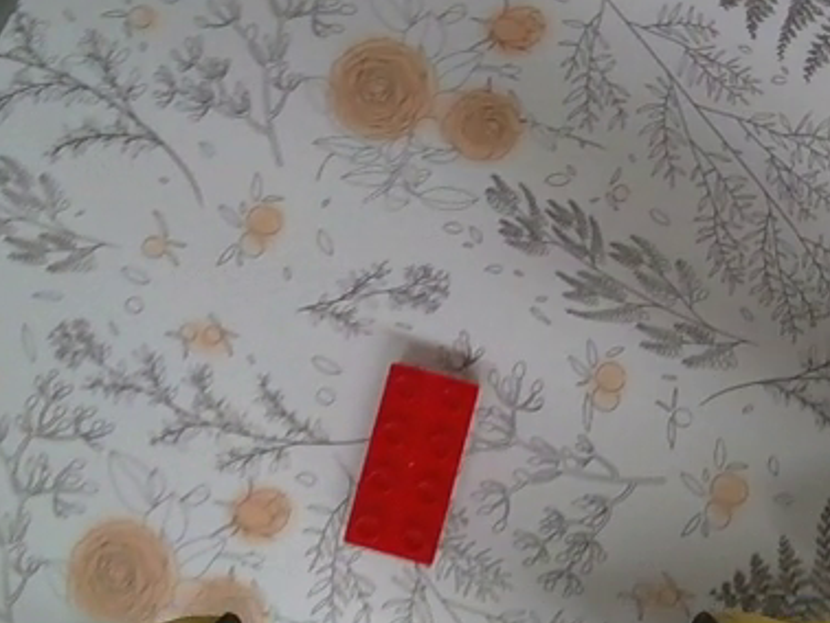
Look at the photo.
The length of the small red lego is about 6.3 cm.
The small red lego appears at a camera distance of 29.0 cm.
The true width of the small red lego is 3.0 cm.
